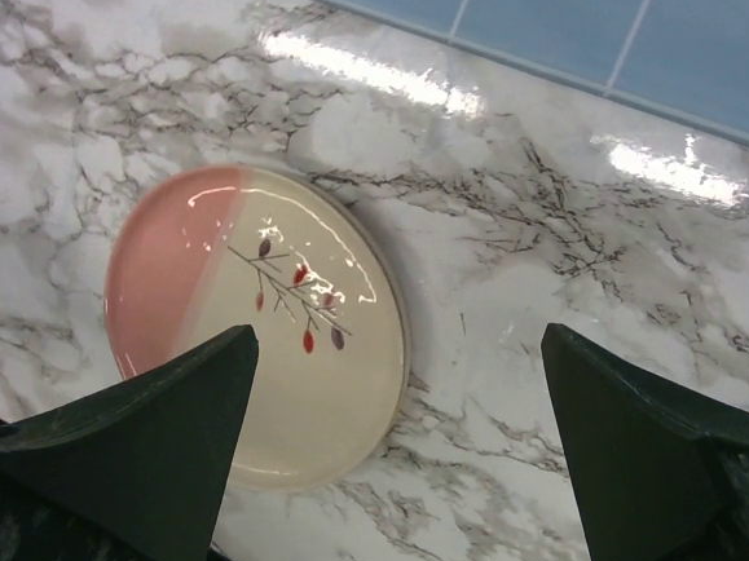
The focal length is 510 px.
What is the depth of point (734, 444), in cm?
6.0
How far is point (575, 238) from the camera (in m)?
0.27
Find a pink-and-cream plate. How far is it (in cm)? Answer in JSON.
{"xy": [225, 247], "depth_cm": 31.0}
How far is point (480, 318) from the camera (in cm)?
29.0
